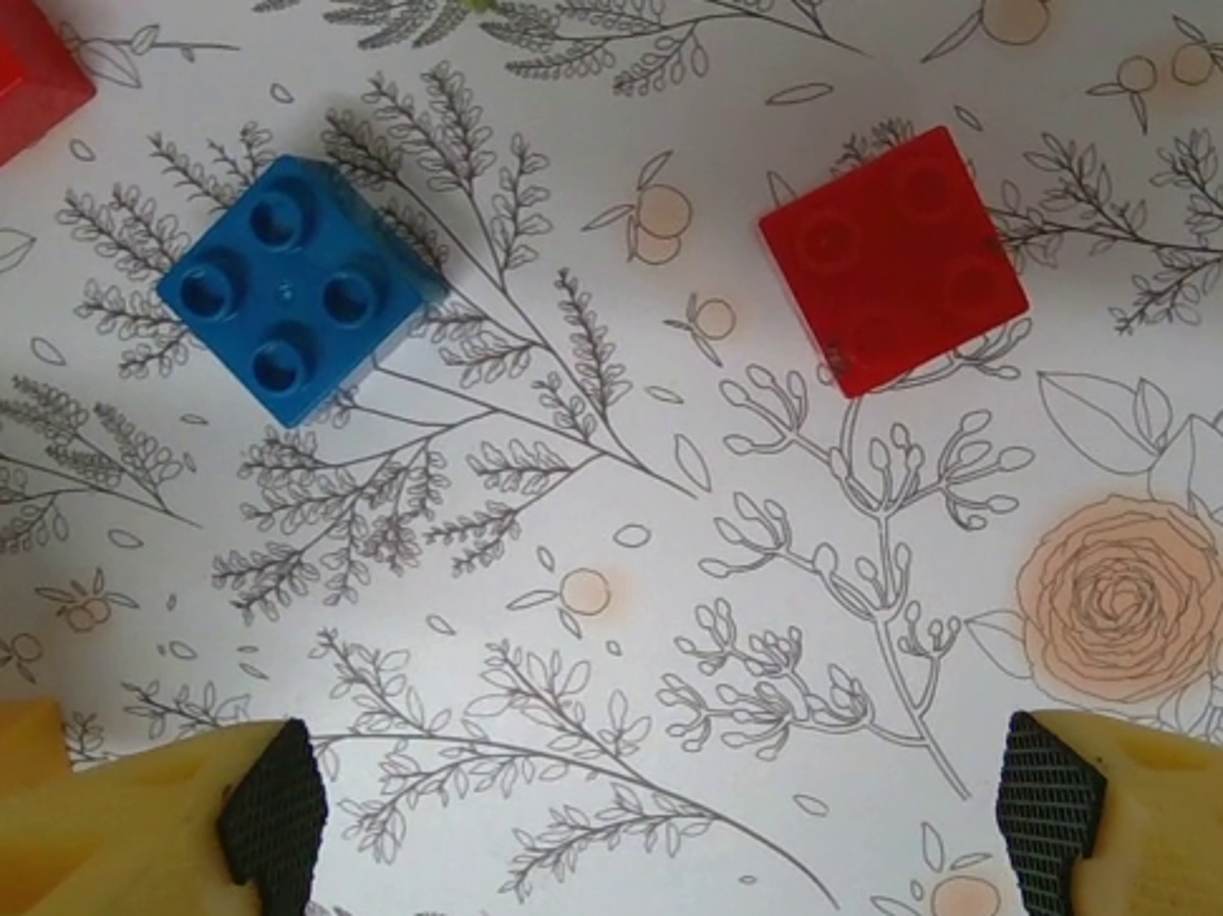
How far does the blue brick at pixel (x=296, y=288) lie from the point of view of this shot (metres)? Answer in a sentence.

The distance between the lens and the blue brick at pixel (x=296, y=288) is 0.15m.

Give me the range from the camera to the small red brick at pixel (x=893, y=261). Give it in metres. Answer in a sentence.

Relative to the camera, the small red brick at pixel (x=893, y=261) sits at a depth of 0.15m.

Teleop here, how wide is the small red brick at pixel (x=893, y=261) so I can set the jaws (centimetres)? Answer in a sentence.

The small red brick at pixel (x=893, y=261) has a width of 3cm.

